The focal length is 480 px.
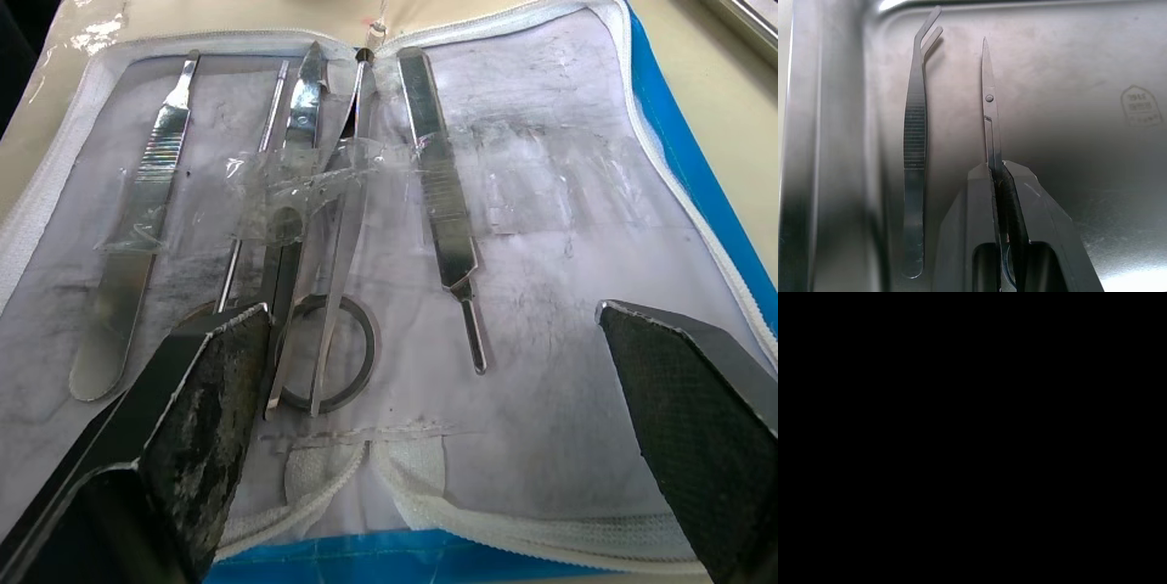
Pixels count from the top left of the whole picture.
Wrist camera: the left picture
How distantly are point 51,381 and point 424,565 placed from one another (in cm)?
8.4

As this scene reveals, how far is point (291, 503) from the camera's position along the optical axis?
0.272ft

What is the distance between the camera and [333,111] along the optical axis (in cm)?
13.9

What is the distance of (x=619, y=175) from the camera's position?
11.7cm

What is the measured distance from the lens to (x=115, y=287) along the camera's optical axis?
112mm

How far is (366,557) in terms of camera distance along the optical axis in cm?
7.9

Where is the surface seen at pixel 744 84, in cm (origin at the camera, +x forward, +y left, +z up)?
(13.7, -10.3, 5.9)

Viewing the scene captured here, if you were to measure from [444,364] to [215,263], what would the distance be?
0.058 metres

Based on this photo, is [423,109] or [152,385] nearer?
[152,385]

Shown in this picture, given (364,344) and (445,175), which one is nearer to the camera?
(364,344)

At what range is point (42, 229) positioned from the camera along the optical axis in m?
0.122

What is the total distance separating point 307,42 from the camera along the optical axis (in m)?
0.158

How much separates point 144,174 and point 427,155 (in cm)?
7.9

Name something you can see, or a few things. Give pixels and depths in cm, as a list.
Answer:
- flat scalpel handle (432, 207): 11.5 cm

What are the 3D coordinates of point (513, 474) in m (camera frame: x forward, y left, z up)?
(0.086, -0.022, -0.034)

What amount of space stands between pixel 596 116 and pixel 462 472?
3.99 inches

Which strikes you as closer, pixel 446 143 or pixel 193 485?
pixel 193 485

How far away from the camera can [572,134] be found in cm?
12.6
